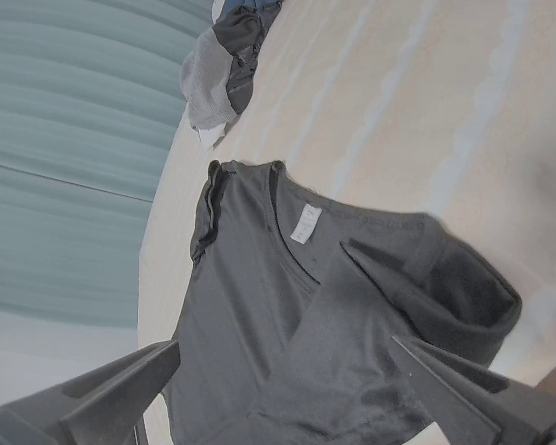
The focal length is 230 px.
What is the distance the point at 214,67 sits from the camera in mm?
362

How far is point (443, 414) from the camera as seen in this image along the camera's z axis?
4.7 centimetres

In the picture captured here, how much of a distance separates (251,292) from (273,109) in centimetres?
23.8

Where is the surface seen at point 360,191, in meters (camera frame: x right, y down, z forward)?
(0.060, -0.022, 0.162)

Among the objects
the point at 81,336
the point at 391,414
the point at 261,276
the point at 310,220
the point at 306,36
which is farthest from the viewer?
the point at 81,336

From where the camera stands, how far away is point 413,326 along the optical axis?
4.05 inches

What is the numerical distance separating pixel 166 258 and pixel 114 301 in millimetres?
1998

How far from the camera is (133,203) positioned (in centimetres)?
154.4

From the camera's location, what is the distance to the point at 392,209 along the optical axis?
0.137 metres

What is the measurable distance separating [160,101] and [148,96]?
0.280 ft

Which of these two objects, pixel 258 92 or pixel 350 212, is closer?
pixel 350 212

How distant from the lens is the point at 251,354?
8.39 inches

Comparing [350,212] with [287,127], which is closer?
[350,212]

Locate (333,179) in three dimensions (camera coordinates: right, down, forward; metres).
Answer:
(0.046, -0.035, 0.186)

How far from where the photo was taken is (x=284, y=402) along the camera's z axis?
0.153 m

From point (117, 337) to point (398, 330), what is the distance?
3002 mm

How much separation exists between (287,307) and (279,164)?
0.497ft

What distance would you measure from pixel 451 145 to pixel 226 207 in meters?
0.285

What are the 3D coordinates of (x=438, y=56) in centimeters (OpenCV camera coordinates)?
(11.4, -11.9, 12.1)

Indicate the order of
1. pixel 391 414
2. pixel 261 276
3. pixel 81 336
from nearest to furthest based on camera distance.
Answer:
pixel 391 414, pixel 261 276, pixel 81 336

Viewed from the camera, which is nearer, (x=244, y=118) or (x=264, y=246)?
(x=264, y=246)

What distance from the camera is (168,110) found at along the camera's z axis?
1307mm

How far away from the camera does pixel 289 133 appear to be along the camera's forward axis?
25.4 centimetres
